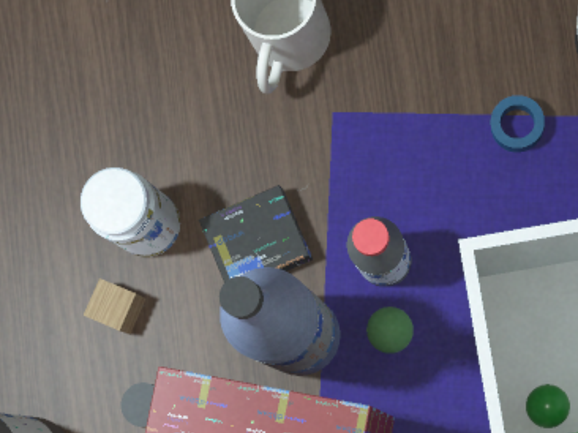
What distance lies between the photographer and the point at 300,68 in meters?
1.39

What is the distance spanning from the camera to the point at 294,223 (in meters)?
1.34

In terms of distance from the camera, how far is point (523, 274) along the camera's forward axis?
132.4 cm

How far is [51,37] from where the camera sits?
144.0 centimetres

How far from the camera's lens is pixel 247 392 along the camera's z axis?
1.12m
